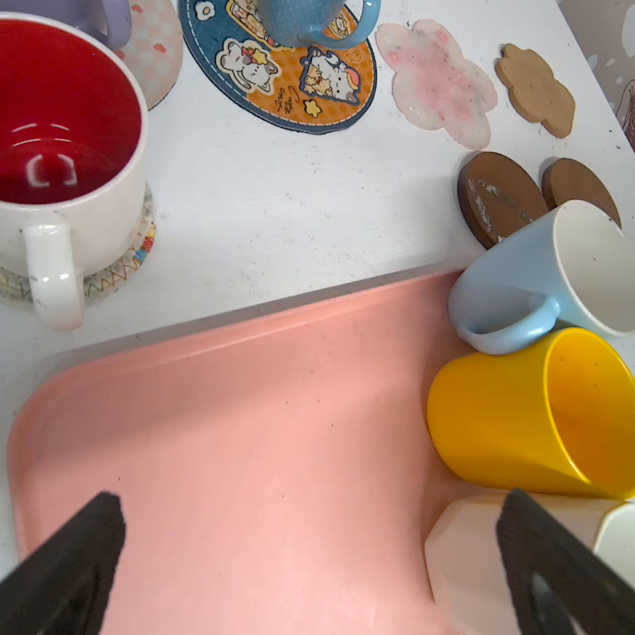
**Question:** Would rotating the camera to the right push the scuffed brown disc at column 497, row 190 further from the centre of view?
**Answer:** no

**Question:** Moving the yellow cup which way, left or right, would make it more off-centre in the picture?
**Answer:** right

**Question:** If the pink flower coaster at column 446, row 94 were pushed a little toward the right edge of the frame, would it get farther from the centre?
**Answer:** yes

